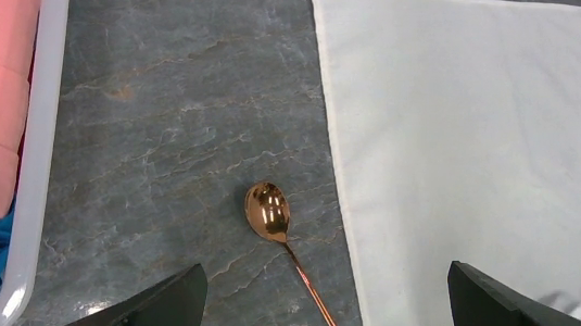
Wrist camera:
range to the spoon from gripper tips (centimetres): 22.2
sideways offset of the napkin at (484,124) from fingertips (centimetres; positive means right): 18.3
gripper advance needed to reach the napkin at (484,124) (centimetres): 32.4
